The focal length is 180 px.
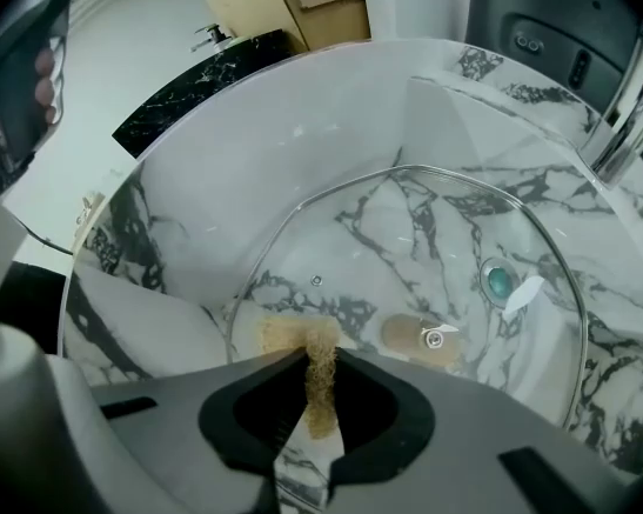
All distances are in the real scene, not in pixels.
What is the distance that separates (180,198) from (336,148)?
0.133 metres

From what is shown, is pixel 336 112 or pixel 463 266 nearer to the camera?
pixel 336 112

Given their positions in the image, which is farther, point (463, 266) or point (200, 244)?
point (463, 266)

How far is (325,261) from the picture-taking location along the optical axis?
0.198 m

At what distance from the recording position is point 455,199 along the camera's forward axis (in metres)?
0.189

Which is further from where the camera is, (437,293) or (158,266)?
(437,293)

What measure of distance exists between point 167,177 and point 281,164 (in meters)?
0.080

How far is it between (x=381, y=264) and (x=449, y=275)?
0.075 m

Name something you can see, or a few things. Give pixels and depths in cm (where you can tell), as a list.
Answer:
- round clear glass pot lid [429, 267]
- white grey-veined marble sink [236, 135]: 9.2 cm

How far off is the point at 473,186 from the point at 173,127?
262 millimetres

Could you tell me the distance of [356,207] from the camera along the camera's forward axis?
8.77 inches

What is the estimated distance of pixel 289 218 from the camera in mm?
171

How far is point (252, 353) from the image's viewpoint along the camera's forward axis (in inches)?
6.60

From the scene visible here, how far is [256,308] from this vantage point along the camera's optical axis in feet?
0.621

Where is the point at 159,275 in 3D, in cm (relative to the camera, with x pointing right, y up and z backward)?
(-13.4, -1.5, -11.6)

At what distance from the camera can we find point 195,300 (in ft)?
0.530

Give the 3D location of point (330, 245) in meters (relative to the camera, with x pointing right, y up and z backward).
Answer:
(0.011, 0.014, -0.206)

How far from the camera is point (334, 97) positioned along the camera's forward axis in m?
0.109
